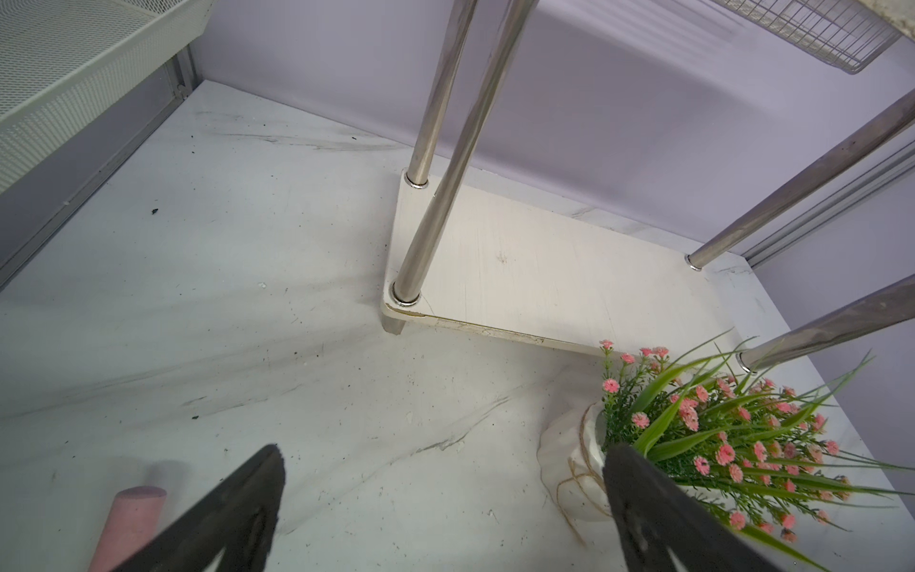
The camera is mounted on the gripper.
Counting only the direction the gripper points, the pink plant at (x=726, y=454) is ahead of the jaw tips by 6.9 cm.
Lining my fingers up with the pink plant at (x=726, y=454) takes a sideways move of 17.0 cm right.
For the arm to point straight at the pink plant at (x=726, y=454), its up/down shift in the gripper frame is 9.0 cm down.
